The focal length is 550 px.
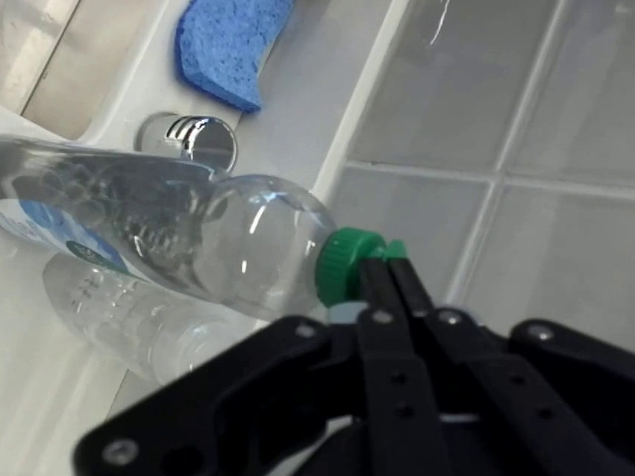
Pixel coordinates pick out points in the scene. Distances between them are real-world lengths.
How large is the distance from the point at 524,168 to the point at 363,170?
0.305 feet

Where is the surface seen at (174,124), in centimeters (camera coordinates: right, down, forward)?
(-8.8, -6.9, 33.1)

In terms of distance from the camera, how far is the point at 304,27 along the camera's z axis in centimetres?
39.9

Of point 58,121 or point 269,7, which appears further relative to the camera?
point 58,121

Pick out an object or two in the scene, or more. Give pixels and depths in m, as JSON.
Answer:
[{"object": "green cap", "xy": [343, 267], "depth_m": 0.173}]

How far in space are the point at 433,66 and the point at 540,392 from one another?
0.26 m

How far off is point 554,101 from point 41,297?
0.30 metres

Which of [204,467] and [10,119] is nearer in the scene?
[204,467]

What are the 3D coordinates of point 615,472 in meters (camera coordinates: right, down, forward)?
(0.040, 0.031, 0.076)

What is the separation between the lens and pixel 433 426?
0.09 meters

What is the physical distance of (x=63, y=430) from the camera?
34.7 cm

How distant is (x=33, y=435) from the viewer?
13.08 inches

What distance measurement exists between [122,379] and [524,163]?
28.8 centimetres

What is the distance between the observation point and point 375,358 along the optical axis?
105 mm

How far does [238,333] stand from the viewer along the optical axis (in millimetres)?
261

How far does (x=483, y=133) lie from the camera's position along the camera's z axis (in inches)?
11.45

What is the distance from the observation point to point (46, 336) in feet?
1.07

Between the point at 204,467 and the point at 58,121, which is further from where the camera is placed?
the point at 58,121
